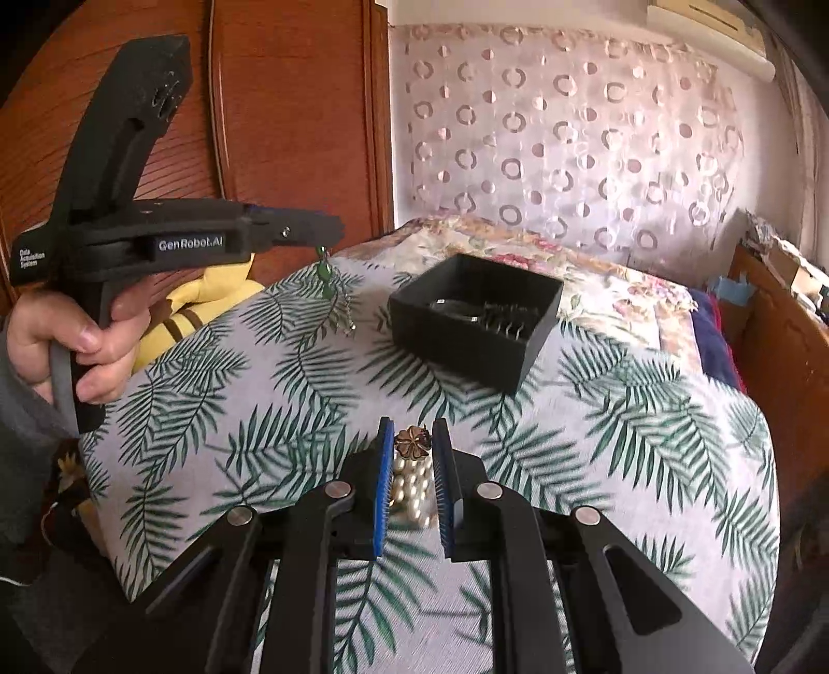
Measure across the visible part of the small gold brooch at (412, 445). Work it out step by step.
Physical size: about 1.3 cm
Edge pixels: (410, 459), (415, 426)
Size in pixels = sqrt((415 - 410)^2 + (459 - 426)^2) = 33 px
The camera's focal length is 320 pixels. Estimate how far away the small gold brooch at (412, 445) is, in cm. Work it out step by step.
Depth = focal length * physical size / size in pixels = 320 * 1.3 / 33 = 12.6 cm
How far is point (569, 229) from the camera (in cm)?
179.3
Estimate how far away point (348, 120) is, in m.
1.01
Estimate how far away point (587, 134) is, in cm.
136.8
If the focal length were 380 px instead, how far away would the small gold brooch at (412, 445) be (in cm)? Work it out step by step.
Depth = focal length * physical size / size in pixels = 380 * 1.3 / 33 = 15.0 cm
